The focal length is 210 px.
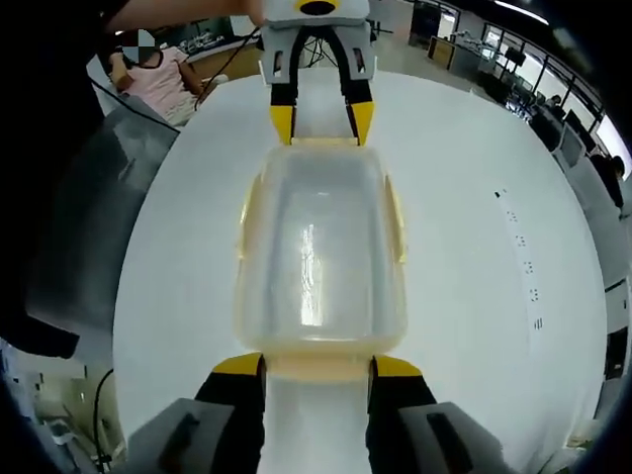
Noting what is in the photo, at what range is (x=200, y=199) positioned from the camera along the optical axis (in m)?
0.258

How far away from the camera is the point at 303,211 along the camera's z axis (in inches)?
8.28

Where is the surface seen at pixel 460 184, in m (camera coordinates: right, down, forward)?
(0.213, -0.082, 0.257)

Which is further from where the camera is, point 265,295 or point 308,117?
point 308,117

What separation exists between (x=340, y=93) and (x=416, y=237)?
1.170 ft

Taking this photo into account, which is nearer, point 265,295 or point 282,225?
point 265,295

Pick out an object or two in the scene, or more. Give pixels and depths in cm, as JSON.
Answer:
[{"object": "latch", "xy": [319, 368], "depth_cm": 10.4}]

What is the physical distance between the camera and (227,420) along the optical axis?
4.2 centimetres

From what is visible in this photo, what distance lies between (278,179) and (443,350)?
24.5 cm

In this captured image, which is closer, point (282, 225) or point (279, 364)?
point (279, 364)

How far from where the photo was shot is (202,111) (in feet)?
1.304

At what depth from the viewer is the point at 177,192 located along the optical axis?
270mm

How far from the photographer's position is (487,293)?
0.600ft

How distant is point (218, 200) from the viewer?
25.4 cm

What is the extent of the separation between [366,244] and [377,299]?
0.053 m

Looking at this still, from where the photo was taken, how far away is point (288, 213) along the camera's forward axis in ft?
0.687

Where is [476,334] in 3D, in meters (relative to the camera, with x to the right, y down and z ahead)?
(0.175, 0.101, 0.164)

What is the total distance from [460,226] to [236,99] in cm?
51.6
